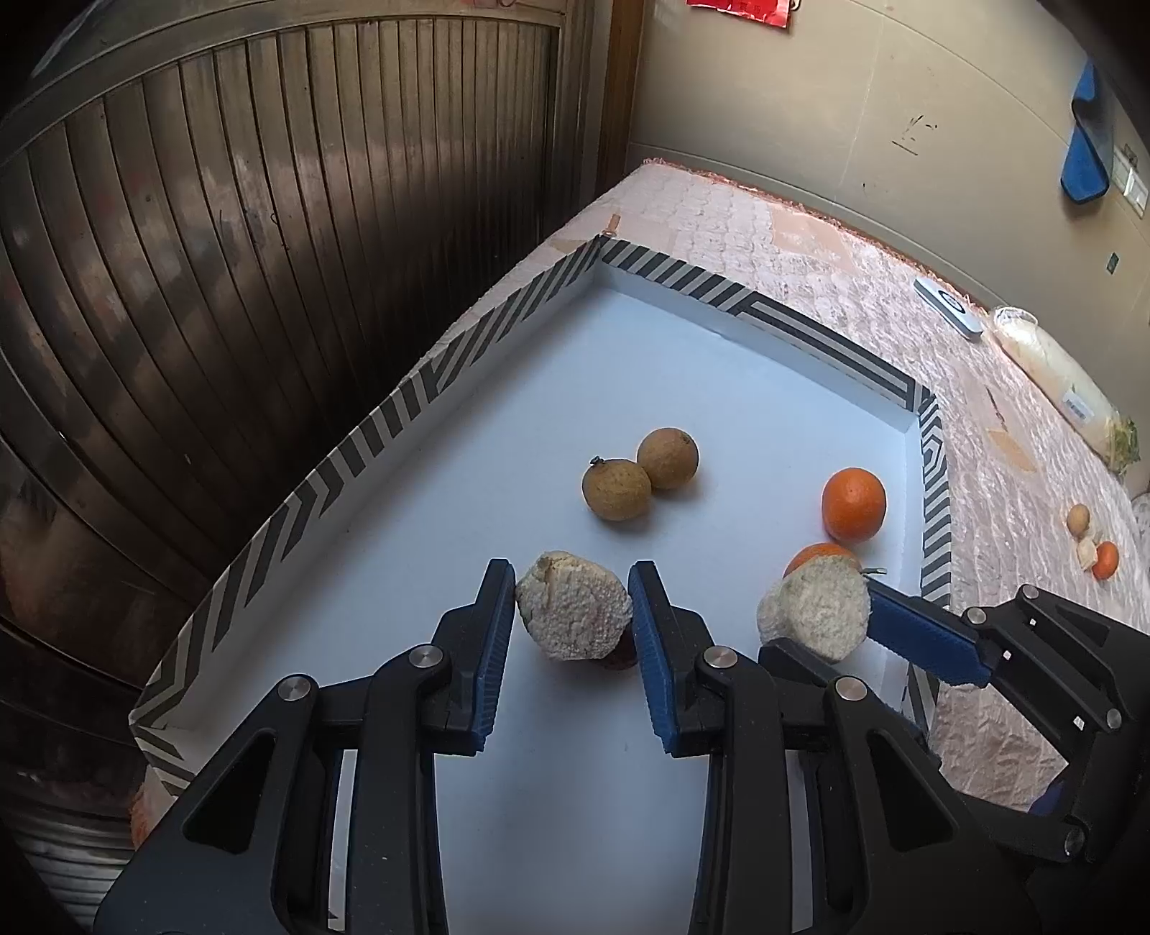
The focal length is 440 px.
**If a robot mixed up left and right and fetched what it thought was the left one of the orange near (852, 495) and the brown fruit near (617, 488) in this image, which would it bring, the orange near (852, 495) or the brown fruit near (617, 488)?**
the orange

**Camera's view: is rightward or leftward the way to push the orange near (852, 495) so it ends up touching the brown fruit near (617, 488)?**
leftward

